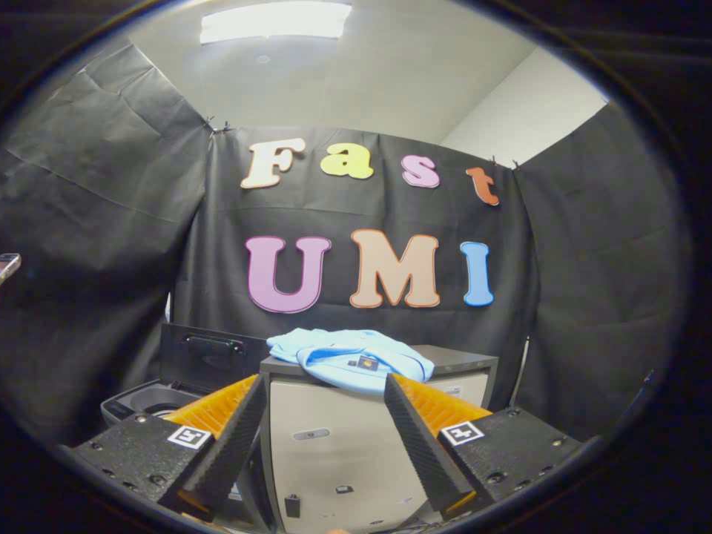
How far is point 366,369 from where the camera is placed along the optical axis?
1.038ft

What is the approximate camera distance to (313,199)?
3.076 feet

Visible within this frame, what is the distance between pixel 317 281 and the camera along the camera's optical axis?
84.7 centimetres

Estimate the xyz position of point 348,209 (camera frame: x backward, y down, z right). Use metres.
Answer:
(-0.947, -0.264, -0.025)

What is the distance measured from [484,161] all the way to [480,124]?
33.45 inches

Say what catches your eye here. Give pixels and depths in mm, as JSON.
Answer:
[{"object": "light blue shirt", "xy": [351, 357], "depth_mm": 339}, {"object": "washing machine", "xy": [147, 400], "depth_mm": 347}, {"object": "pale cabinet", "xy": [340, 437], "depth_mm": 301}]

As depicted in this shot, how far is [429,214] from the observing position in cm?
99.6

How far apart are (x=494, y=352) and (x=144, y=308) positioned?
4.606 ft

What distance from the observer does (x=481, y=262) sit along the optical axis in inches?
38.35

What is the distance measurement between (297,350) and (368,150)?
108.6 cm

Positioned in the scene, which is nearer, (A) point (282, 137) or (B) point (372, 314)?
(B) point (372, 314)

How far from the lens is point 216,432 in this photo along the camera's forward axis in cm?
6.5

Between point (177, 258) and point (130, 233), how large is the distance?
0.825 feet

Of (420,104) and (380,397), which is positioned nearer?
(380,397)

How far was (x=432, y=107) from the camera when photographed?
1726 millimetres

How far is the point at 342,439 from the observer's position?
11.82 inches

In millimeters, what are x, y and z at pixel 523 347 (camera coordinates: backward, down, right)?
(-945, 443, 857)

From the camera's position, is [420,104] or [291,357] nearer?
[291,357]
